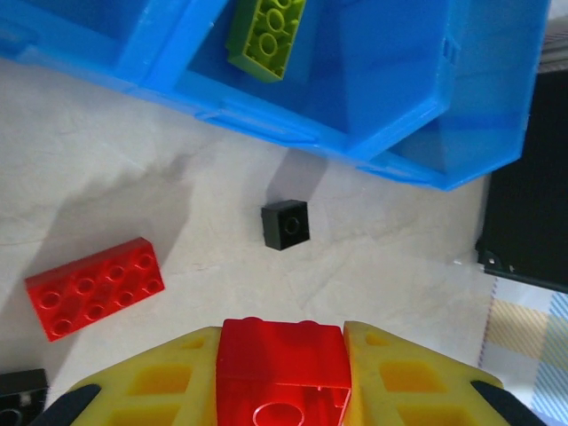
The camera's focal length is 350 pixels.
To slide the green brick at column 259, row 44 toward the red block at column 77, row 293, which way do I push it, left or right, from the camera's view?
A) right B) left
B

Drag the red block at column 77, row 293 horizontally toward the nearest side edge of the frame. Which of its sides is at the back, right or left?
A) left B) right
B

If a gradient fades the image to black at its bottom edge, which of the red block at column 77, row 293 or the green brick at column 259, row 44 would be dimmed more?
A) the red block B) the green brick
A

